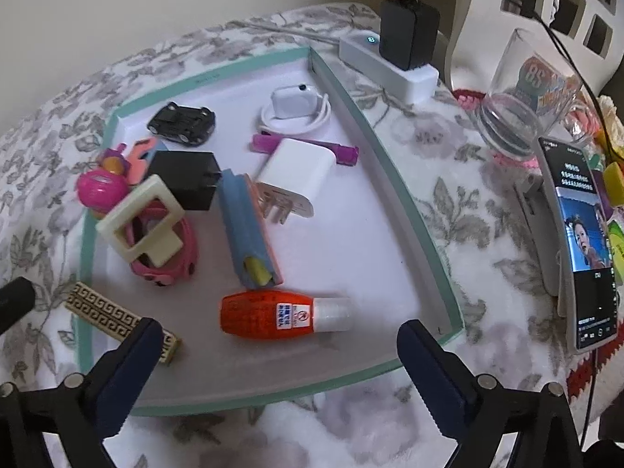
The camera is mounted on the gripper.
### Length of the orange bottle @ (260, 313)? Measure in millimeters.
71 mm

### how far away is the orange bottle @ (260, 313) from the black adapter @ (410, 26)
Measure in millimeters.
246 mm

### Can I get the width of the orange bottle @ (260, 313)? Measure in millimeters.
25 mm

